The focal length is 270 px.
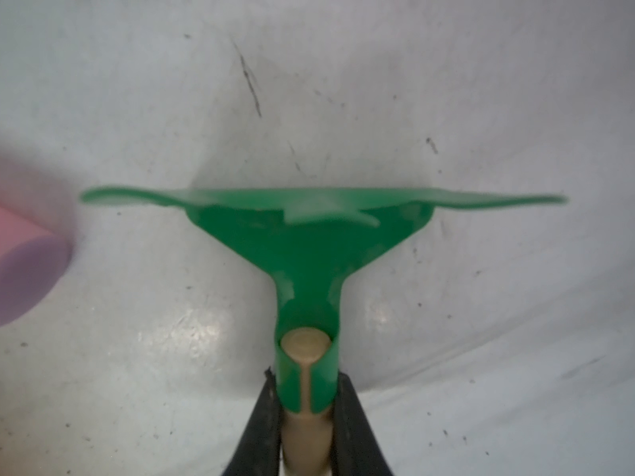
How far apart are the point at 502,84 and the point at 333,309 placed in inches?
2.82

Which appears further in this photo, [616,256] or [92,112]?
[616,256]

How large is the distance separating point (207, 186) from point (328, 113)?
0.121 ft

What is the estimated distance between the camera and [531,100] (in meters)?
0.072

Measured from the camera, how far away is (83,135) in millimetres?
66

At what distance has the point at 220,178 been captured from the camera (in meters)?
0.072

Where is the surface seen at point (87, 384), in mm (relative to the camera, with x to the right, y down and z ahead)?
(-77, 45, 86)

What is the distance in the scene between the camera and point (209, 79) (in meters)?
0.065

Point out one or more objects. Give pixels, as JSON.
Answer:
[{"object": "rake", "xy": [308, 238]}]

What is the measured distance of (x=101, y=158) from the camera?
67mm

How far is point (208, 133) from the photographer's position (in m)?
0.068

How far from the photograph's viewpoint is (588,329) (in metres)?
0.094

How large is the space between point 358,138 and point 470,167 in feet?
0.107

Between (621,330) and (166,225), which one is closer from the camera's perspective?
(166,225)

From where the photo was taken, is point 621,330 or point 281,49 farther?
point 621,330

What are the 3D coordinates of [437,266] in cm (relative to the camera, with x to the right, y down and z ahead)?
(3.7, 0.8, 8.4)

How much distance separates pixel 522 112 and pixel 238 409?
0.404 feet

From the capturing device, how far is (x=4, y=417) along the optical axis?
87 millimetres
